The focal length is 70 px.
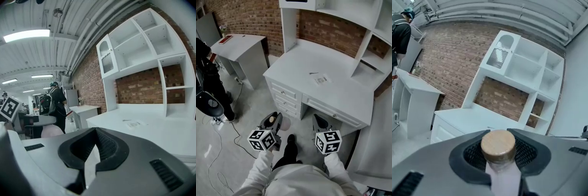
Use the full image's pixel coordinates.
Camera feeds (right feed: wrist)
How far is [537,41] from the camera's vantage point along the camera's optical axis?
0.987 meters

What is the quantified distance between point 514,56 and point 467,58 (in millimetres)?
811

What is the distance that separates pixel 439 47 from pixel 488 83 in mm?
1498

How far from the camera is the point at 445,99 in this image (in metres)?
1.172

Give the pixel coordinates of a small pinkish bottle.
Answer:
[504, 184]

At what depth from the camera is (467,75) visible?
1.132 metres

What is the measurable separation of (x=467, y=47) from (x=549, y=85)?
154.2cm

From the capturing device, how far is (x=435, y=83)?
1221mm

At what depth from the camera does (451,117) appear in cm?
47.1

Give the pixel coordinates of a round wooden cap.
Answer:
[498,146]

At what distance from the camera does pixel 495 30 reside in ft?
3.627

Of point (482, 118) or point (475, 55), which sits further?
point (475, 55)

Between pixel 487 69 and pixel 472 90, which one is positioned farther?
pixel 472 90

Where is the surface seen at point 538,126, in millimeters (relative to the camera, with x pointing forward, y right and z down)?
(796, 630, 376)

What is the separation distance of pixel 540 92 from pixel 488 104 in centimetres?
70.2

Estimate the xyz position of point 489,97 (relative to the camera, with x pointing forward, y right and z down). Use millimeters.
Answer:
(1062, -4, -3)

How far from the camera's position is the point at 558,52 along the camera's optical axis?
3.005 ft

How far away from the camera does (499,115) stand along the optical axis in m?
0.954

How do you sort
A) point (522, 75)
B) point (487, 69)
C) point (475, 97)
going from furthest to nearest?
1. point (475, 97)
2. point (522, 75)
3. point (487, 69)
